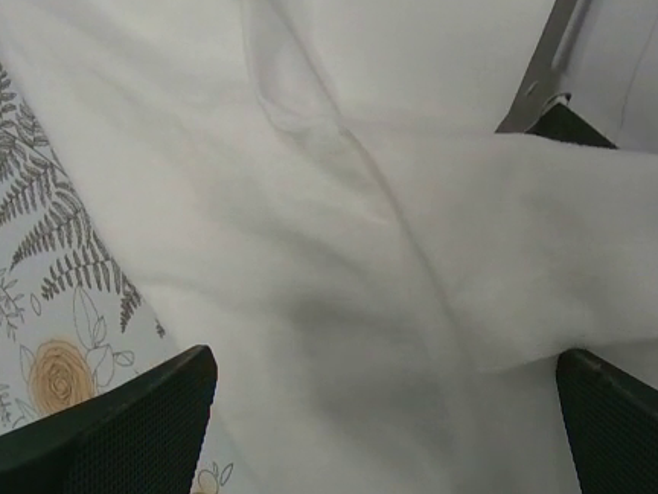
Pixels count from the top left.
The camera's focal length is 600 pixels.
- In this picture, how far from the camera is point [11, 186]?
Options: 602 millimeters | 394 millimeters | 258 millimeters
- 258 millimeters
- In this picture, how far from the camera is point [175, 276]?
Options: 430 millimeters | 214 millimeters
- 214 millimeters
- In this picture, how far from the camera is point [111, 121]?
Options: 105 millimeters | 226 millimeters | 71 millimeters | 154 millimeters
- 226 millimeters
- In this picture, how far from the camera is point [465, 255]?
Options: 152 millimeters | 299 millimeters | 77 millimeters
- 152 millimeters
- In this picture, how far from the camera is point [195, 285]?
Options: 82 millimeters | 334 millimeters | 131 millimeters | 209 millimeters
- 209 millimeters
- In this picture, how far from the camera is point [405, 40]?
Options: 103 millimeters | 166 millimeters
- 166 millimeters
